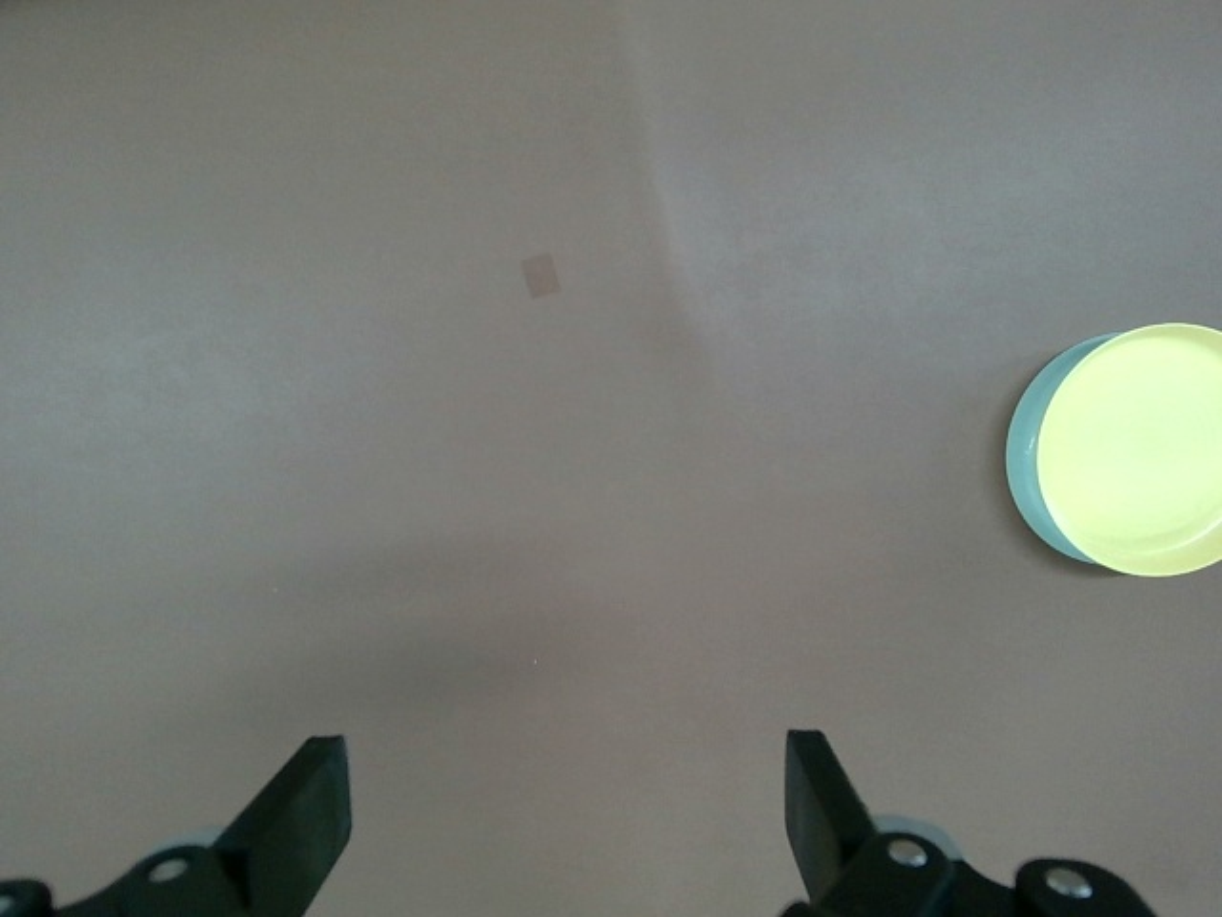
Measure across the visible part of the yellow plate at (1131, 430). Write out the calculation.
True size: about 17.7 cm
Edge pixels: (1129, 333), (1129, 572)
Size in the image = 572 - 333 = 239 px
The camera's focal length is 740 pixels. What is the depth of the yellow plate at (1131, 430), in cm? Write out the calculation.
Distance = focal length * true size / size in the image = 740 * 17.7 / 239 = 54.8 cm
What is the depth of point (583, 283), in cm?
56.3
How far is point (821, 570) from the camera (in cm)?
58.3
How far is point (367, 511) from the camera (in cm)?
58.7
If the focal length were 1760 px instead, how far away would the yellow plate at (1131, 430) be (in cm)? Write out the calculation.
Distance = focal length * true size / size in the image = 1760 * 17.7 / 239 = 130.3 cm
